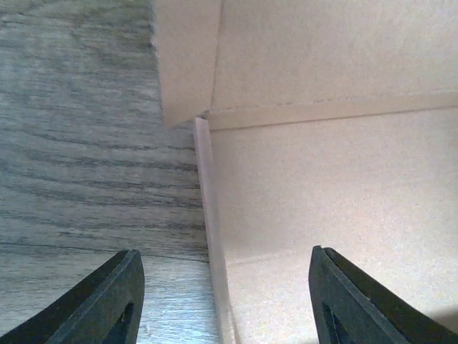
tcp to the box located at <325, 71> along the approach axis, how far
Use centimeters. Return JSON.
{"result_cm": 6.2}
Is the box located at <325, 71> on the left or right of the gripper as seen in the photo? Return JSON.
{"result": "right"}
